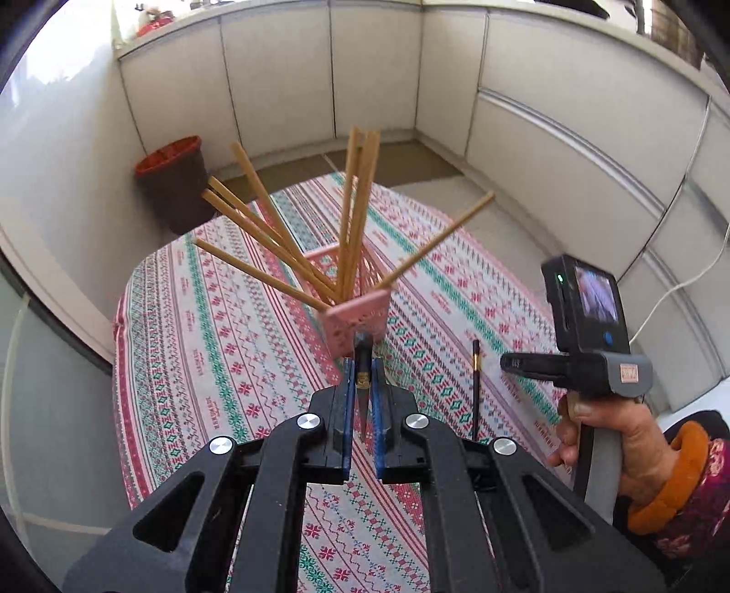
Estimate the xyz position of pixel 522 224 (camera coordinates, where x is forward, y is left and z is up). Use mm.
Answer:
(870, -562, 264)

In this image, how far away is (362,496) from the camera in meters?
0.222

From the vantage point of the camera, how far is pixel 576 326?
0.152 metres

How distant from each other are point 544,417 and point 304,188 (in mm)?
533

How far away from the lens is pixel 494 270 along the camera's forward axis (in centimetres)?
39.1

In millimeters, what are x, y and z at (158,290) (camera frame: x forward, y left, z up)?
(371, 340, 13)

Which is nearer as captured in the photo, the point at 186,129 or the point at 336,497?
the point at 336,497

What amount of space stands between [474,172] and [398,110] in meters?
0.467

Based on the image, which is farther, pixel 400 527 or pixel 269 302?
pixel 269 302

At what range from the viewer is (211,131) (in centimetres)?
83.3

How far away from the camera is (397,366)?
1.006 feet

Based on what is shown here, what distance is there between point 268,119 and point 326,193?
2.394 feet

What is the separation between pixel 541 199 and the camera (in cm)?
70.6

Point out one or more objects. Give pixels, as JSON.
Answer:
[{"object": "gold band", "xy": [364, 379]}, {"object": "pink perforated plastic holder", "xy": [356, 326]}]

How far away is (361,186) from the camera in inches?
9.99

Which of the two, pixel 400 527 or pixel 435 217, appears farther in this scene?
pixel 435 217

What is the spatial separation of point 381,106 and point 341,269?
1129 millimetres

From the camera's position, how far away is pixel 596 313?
15.7cm
